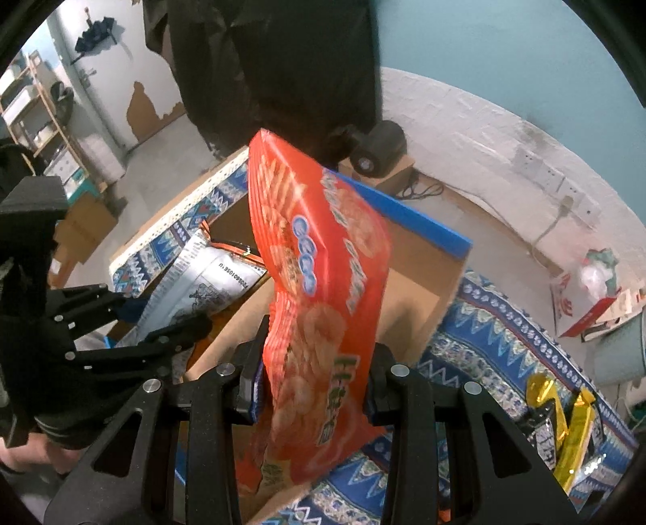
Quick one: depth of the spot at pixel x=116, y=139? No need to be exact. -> 1506 millimetres.
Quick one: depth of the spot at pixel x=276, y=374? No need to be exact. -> 70 millimetres.
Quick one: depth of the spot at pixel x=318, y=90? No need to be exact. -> 567 millimetres.
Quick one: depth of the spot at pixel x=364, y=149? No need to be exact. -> 708 millimetres.
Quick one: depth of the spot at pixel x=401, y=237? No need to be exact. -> 248 millimetres.
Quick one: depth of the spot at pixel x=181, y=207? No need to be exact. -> 436 millimetres.
